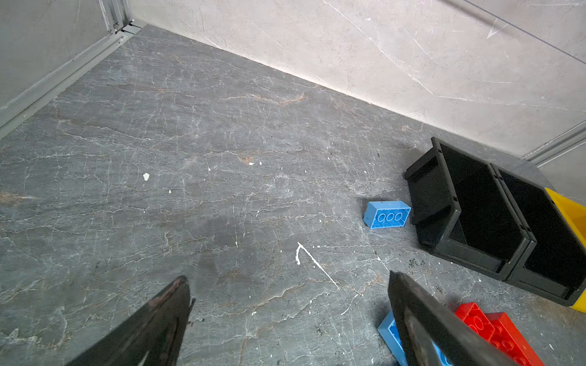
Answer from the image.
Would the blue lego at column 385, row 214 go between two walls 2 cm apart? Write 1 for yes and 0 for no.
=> 0
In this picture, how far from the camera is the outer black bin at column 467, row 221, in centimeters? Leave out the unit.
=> 36.3
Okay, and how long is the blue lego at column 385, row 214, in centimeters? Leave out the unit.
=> 7.0
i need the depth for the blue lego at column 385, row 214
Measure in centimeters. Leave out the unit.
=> 29.8
